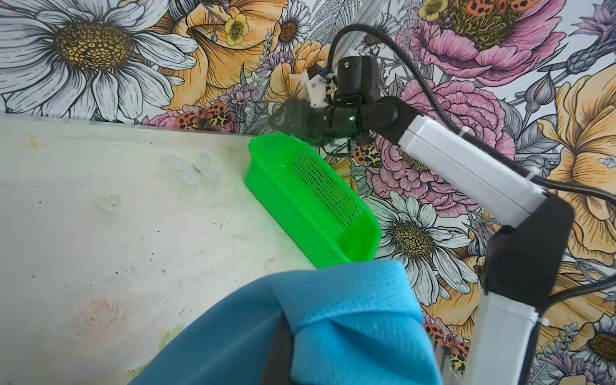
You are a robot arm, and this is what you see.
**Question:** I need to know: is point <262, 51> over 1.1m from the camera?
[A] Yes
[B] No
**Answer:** [B]

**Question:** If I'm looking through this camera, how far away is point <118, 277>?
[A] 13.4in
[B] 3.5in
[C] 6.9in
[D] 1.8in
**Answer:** [A]

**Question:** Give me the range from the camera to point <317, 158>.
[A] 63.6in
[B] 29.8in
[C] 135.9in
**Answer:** [B]

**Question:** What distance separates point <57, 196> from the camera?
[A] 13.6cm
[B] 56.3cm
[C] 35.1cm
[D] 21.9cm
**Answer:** [C]

